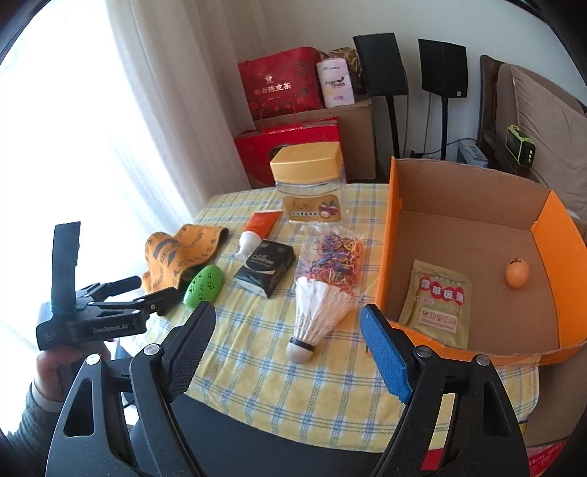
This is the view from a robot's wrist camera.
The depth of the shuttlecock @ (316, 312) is 207 millimeters.
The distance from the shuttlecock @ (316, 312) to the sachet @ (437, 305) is 139 millimeters.
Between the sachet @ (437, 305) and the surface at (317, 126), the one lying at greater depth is the surface at (317, 126).
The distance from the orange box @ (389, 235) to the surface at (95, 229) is 569 millimeters.
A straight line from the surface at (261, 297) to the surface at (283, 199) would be 139 millimeters long.
